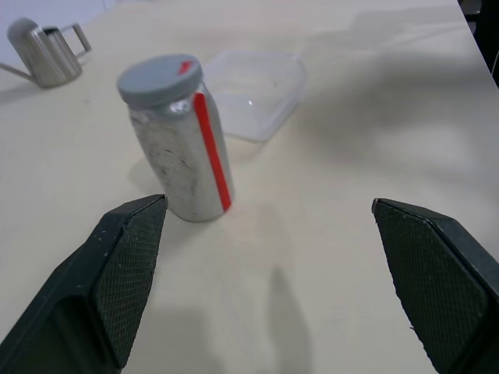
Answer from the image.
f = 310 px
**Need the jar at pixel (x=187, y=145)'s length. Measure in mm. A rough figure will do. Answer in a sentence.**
It's about 122 mm long.

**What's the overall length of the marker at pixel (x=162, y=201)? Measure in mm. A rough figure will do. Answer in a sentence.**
This image doesn't seem to have a marker in it.

